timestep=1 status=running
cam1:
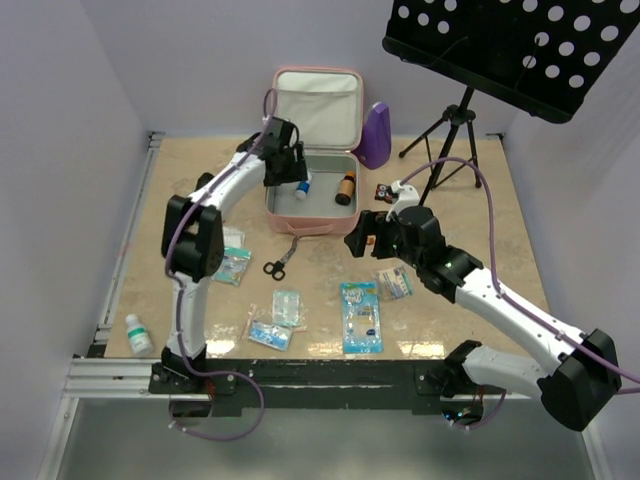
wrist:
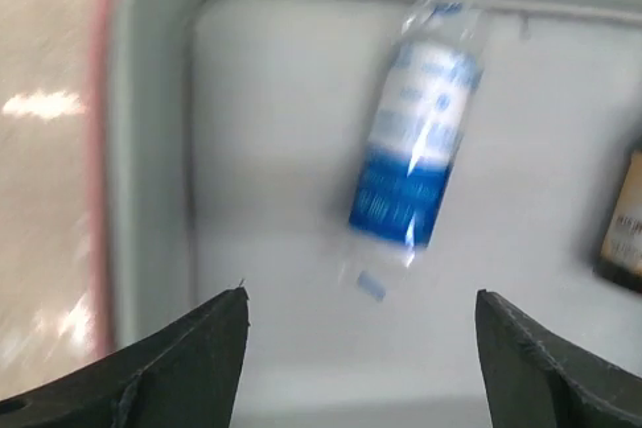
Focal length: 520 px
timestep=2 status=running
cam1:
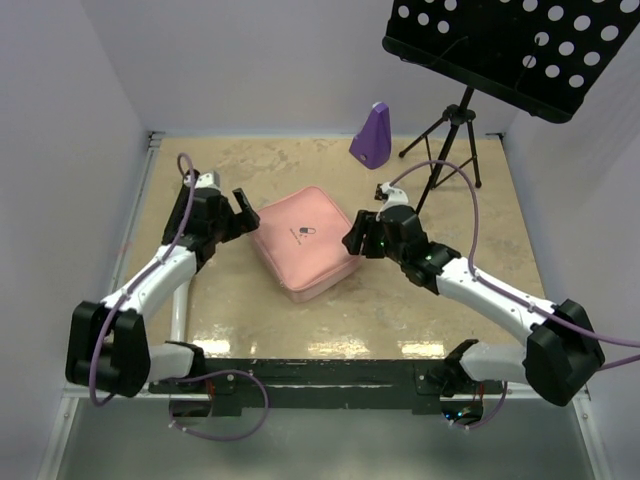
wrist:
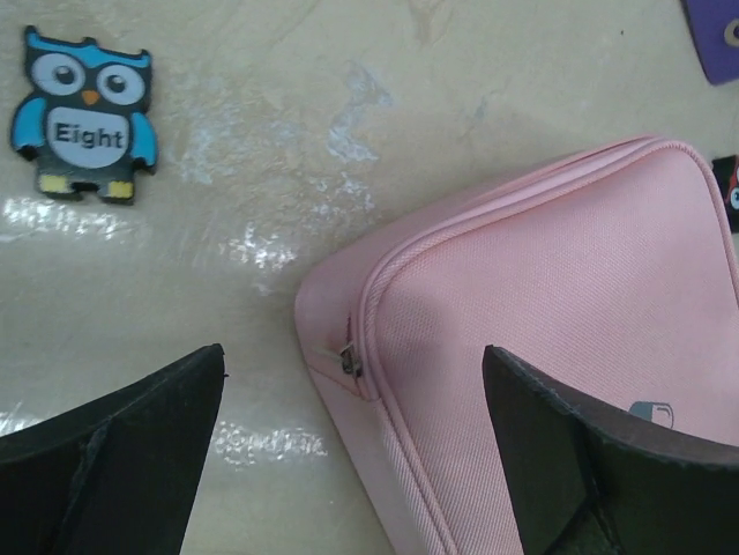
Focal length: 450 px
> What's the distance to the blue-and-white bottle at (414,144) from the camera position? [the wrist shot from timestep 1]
187 mm
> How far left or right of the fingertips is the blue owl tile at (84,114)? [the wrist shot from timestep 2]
118 mm to the left
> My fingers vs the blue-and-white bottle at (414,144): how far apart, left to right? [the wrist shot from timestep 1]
18 mm to the right
